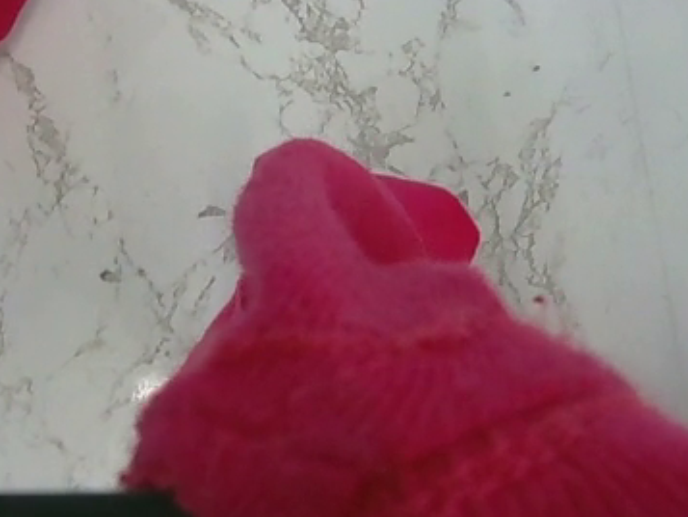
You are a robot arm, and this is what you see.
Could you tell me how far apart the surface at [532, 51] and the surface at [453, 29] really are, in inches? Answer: The distance is about 1.8 inches.
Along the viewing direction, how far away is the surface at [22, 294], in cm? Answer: Approximately 38.6 centimeters.
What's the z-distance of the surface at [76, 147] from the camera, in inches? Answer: Roughly 15.6 inches from the viewpoint.
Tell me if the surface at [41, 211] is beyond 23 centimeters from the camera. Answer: Yes.
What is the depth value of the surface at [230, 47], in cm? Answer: Its depth is about 41.0 centimeters.
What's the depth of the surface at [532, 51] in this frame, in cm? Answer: Roughly 42.2 centimeters from the viewpoint.
